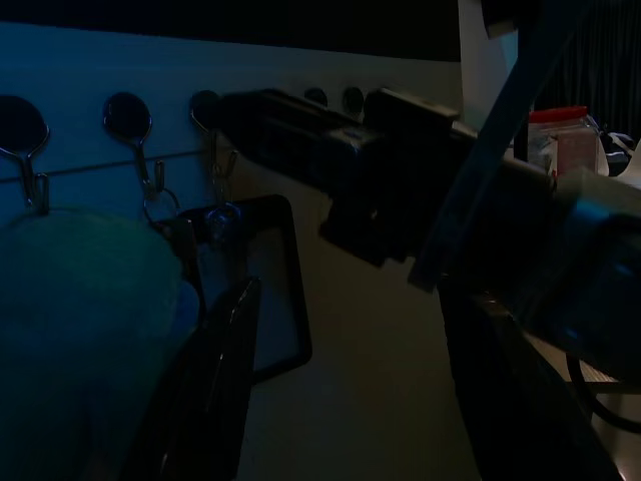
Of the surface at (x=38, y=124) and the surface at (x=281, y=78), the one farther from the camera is the surface at (x=281, y=78).
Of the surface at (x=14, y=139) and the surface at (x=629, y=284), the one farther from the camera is the surface at (x=14, y=139).
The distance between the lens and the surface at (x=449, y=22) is 0.351 meters.
